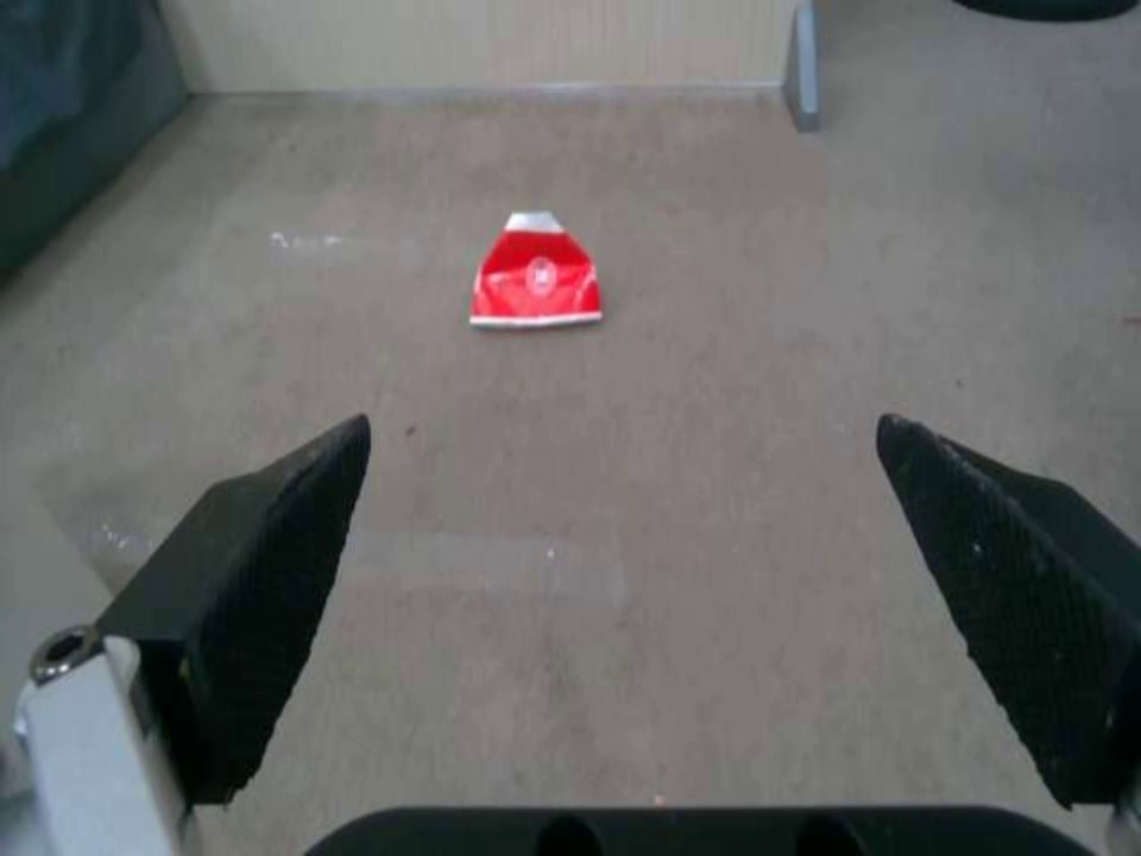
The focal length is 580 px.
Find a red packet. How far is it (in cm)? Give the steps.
Location: (536, 281)
Endpoints: (480, 271), (594, 267)
Size in the image = √((594 − 480)² + (271 − 267)²) = 114 px
True size ≈ 14.4 cm
Distance from the camera = focal length × true size ÷ size in the image = 580 × 14.4 ÷ 114 = 73.3 cm
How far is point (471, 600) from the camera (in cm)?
50.4
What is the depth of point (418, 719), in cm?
44.7
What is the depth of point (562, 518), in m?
0.549
